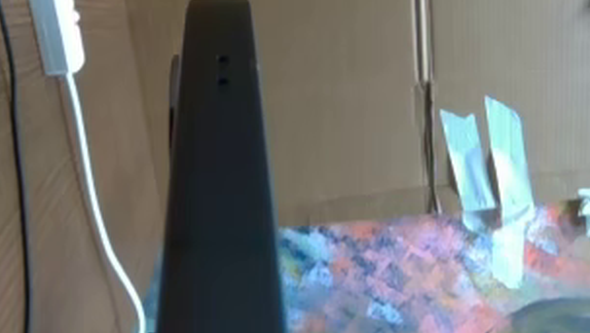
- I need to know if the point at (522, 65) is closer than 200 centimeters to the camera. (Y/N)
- Y.
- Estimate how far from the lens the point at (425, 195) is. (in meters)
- 1.054 meters.
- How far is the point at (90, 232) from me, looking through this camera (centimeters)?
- 63.6 centimeters.
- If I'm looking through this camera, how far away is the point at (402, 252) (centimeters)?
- 109.3 centimeters.
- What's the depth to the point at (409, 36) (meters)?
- 0.968 meters.
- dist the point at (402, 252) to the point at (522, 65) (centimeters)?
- 35.3 centimeters.
